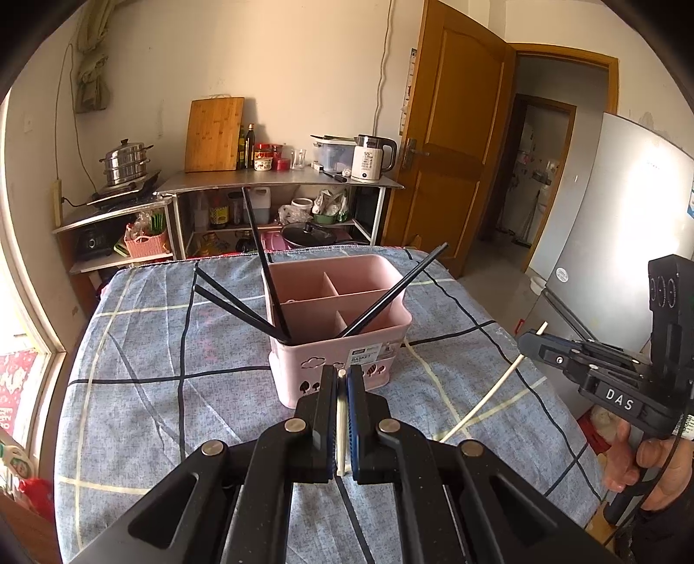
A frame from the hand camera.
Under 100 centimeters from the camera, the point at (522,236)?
no

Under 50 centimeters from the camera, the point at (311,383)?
yes

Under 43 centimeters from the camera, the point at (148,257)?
no

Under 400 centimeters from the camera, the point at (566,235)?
yes

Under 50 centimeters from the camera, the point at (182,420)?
yes

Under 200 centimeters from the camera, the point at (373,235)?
yes

